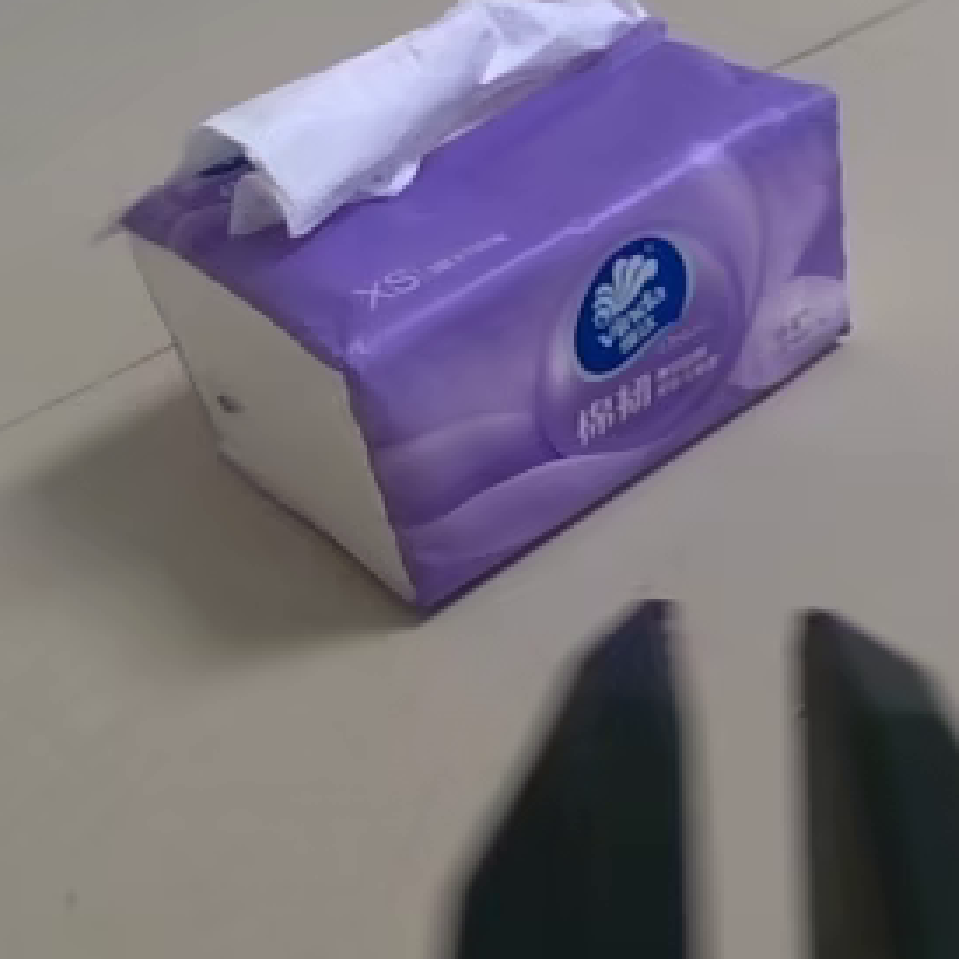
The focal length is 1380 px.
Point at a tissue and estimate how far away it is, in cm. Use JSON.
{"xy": [579, 260], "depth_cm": 24.5}
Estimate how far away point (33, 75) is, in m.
0.554
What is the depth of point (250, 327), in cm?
25.1
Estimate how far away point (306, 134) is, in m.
0.241
